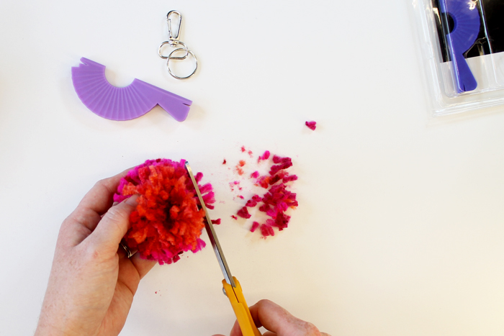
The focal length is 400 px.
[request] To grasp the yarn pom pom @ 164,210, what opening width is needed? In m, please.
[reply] 0.081 m.
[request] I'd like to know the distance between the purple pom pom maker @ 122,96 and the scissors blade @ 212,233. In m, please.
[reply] 0.158 m.
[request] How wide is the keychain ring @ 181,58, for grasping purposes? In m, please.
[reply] 0.030 m.
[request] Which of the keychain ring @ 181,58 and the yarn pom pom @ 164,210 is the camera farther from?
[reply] The keychain ring.
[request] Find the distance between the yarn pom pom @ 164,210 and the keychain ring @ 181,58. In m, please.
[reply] 0.158 m.
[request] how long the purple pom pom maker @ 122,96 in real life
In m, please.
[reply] 0.112 m.
